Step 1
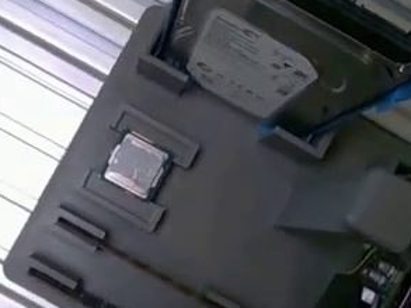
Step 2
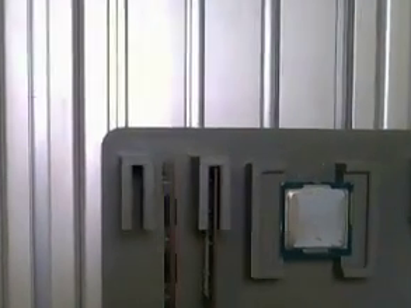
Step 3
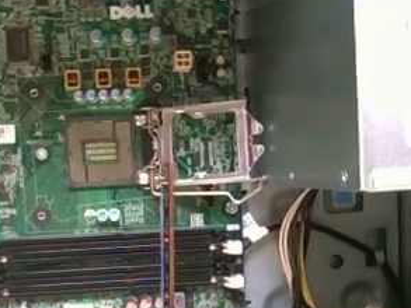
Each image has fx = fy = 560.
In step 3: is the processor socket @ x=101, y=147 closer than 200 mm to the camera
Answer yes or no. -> no
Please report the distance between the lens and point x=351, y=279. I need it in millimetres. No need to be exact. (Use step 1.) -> Estimated at 322 mm.
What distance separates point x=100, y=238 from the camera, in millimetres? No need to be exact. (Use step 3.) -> Approximately 329 mm.
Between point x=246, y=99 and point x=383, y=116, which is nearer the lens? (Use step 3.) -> The closer one is point x=383, y=116.
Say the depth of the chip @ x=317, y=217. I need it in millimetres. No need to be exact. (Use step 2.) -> That's 276 mm.
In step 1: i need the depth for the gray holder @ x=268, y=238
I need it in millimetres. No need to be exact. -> Around 369 mm.
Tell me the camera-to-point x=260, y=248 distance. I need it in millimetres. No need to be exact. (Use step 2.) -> Somewhere near 273 mm.
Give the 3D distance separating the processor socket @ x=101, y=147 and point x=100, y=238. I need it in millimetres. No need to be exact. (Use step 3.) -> Best guess: 56 mm.
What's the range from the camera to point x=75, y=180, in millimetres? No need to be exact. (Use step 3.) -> Looks like 331 mm.
